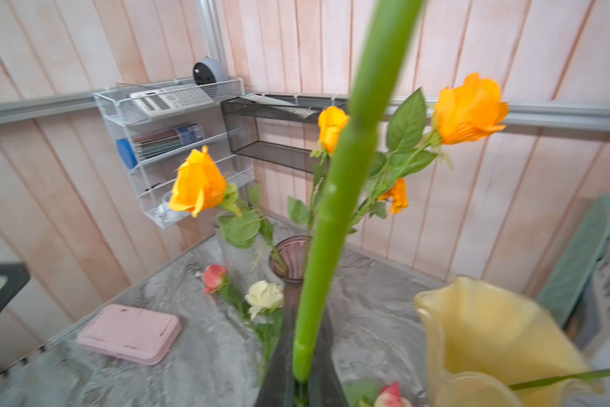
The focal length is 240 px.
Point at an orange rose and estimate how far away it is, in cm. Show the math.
Location: (470, 113)
Edge pixels: (457, 87), (481, 138)
Apparent size = √((481 - 457)² + (138 - 87)²) = 56 px
Physical size ≈ 5.4 cm
Depth = focal length · physical size / apparent size = 240 · 5.4 / 56 = 23.1 cm
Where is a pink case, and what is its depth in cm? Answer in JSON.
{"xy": [131, 334], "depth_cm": 51.0}
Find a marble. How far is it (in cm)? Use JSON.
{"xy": [71, 384], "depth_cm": 46.4}
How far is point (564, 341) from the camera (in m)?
0.25
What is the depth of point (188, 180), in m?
0.26
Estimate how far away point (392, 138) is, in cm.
26.5
